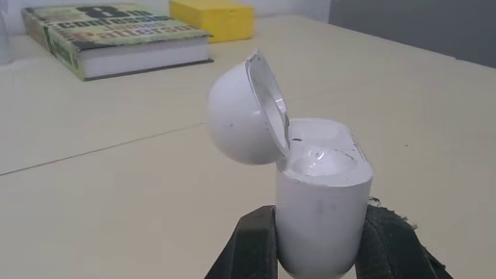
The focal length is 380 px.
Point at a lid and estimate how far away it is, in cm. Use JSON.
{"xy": [247, 119], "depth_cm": 7.4}
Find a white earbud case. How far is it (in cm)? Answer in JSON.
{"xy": [317, 210], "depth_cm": 7.7}
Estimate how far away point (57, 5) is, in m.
0.554
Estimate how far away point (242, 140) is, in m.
0.076
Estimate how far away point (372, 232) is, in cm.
7.9
